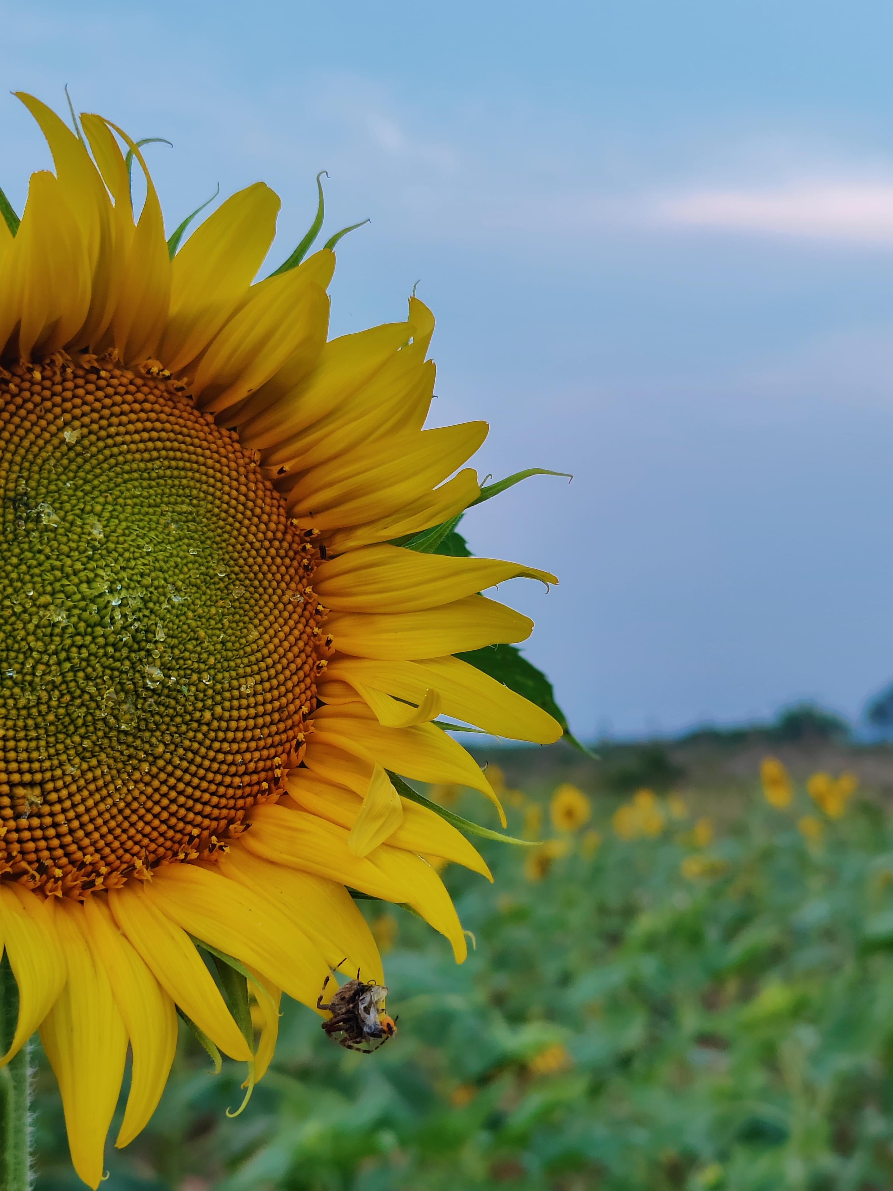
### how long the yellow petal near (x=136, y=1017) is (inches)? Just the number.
2.1

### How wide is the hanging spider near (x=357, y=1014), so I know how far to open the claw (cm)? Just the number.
1.7

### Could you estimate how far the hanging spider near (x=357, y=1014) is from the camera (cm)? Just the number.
42.8

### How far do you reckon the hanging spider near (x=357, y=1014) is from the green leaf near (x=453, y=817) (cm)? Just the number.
5.5

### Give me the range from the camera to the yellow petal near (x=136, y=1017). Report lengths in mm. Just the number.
418

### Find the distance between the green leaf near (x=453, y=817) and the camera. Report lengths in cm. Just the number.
45.4

